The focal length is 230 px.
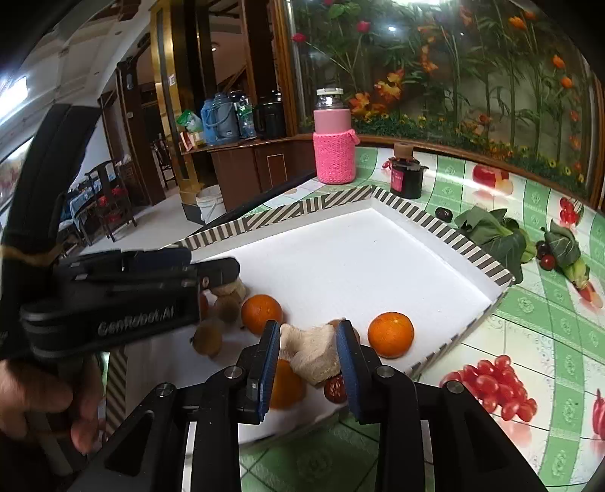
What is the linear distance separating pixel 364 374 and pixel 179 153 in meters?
2.244

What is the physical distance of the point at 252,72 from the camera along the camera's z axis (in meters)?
1.021

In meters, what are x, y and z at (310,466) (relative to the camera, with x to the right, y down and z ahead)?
(0.003, 0.115, 0.100)

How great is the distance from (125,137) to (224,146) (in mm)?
2615

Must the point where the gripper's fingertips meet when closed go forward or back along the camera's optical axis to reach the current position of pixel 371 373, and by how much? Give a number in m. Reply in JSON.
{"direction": "back", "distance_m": 0.049}

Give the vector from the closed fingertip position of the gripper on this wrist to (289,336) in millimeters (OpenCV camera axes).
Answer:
(-10, 6, 13)

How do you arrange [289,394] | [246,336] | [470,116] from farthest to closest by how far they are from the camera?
[470,116]
[246,336]
[289,394]

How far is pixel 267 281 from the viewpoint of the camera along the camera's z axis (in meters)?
0.225

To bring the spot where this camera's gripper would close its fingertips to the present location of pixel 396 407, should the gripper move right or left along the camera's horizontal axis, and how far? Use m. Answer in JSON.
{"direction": "right", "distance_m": 0.028}

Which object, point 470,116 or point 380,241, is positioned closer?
point 380,241

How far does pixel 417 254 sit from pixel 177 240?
214.6cm

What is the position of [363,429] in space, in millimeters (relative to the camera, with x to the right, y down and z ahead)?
(36, 98, 115)

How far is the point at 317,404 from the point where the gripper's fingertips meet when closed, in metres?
0.050

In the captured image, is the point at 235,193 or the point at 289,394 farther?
the point at 235,193

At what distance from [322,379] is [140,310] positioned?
10.4 centimetres

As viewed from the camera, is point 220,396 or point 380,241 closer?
point 220,396

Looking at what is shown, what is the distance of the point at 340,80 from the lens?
0.934 meters

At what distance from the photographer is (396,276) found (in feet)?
0.693

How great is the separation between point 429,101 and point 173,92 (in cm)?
184.3

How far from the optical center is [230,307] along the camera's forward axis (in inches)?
7.22

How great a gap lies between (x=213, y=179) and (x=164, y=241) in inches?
30.05

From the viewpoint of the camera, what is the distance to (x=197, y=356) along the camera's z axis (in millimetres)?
164

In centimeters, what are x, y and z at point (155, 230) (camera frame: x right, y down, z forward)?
(-167.2, -43.0, 220.9)

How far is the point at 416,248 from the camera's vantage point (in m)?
0.240

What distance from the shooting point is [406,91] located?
79.2 centimetres

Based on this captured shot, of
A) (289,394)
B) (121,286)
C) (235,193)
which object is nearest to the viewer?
(121,286)

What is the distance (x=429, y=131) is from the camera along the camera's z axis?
0.877m
